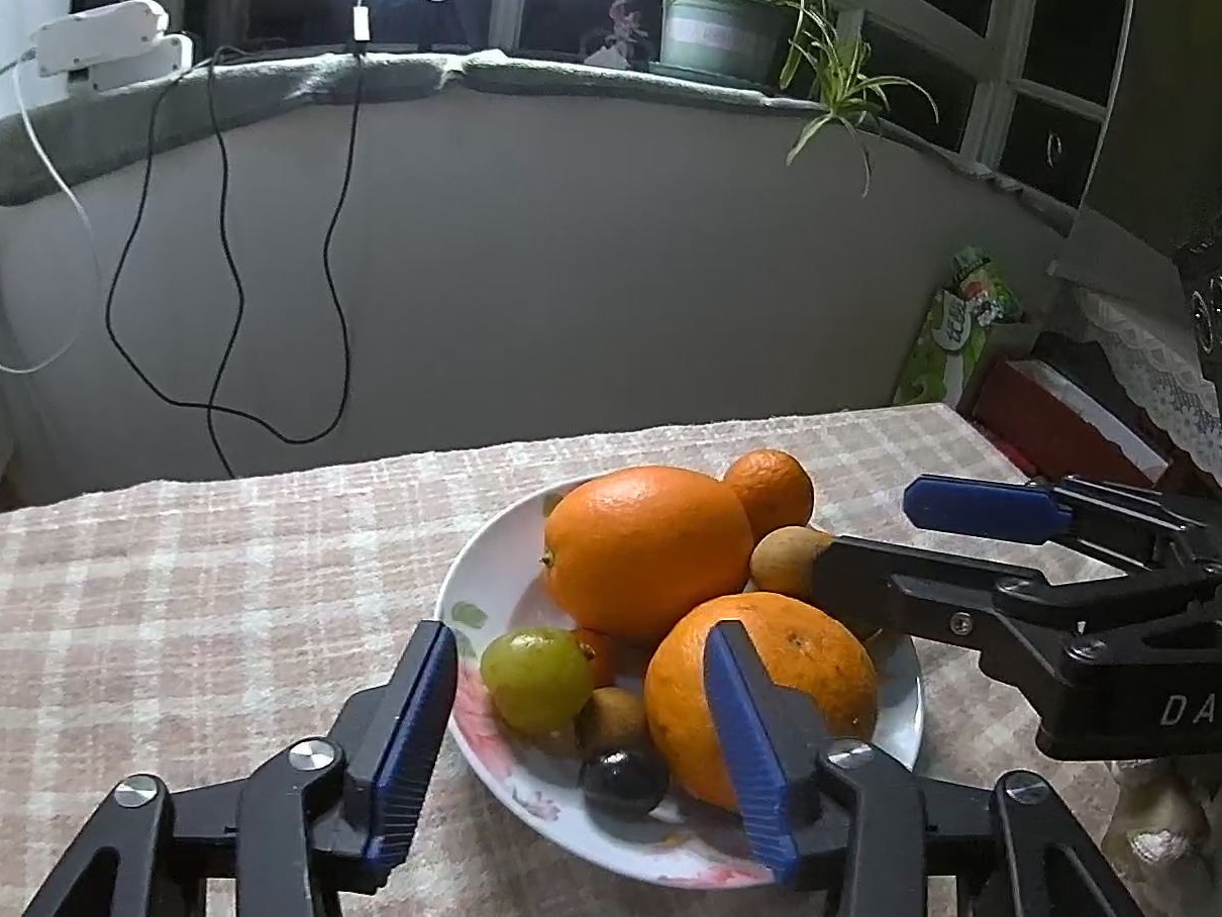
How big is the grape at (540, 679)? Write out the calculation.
Actual span: about 3.3 cm
Edges: (490, 699), (592, 660)
Span in the image = sqrt((592 - 490)^2 + (699 - 660)^2) = 109 px
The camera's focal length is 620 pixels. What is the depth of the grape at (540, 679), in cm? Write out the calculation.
Distance from the camera = focal length * actual span / span in the image = 620 * 3.3 / 109 = 18.8 cm
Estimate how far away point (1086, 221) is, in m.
0.792
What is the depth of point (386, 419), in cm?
61.6
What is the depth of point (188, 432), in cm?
50.5
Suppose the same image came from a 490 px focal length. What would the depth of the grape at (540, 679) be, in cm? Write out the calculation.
Distance from the camera = focal length * actual span / span in the image = 490 * 3.3 / 109 = 14.8 cm
